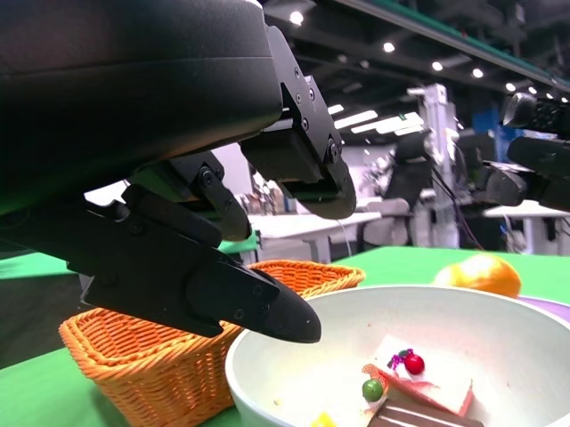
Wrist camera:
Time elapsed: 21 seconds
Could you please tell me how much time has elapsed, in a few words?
21 seconds
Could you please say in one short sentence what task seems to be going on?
A robot gripper seems to be reaching around a white bowl to handle the items on the table.
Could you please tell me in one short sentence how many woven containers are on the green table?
There is one woven container on the green table.
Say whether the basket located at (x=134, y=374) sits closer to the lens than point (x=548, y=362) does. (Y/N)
N.
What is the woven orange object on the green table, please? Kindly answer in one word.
Basket
